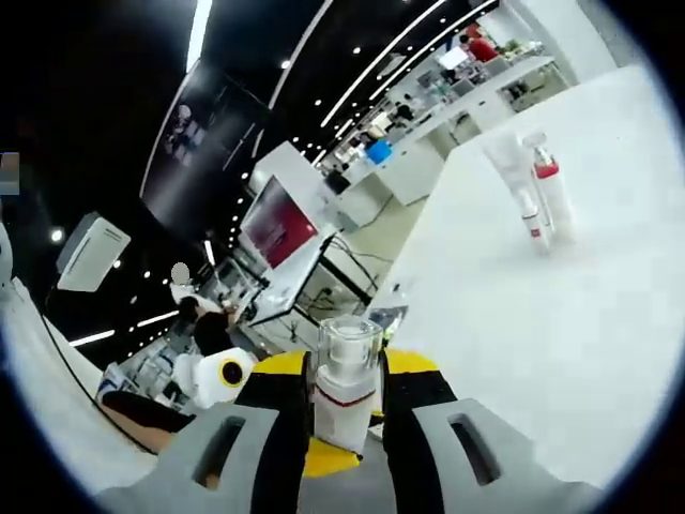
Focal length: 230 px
Looking at this photo, what's the depth of the point at (228,387) in m?
Answer: Around 0.160 m
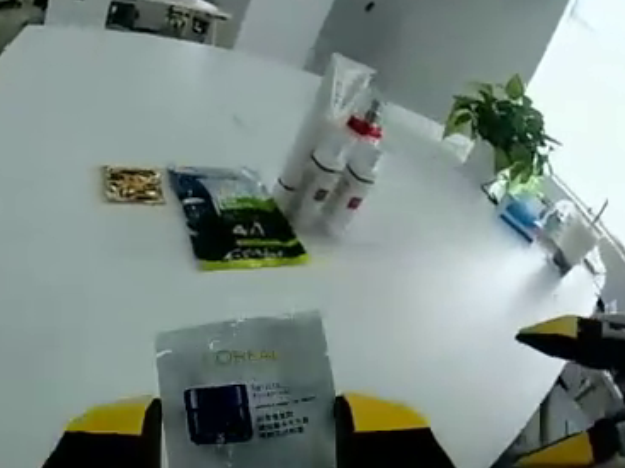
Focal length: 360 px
Looking at this photo, what's the depth of the point at (160,12) in m?
Answer: Around 3.490 m
